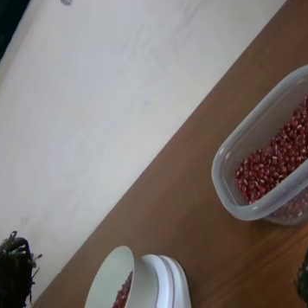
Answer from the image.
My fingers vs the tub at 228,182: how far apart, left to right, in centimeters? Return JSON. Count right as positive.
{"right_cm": 6}
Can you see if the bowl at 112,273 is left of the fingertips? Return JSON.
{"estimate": true}
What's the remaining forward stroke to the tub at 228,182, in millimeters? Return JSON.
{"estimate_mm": 197}
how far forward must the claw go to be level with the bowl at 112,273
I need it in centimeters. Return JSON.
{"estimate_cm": 22}
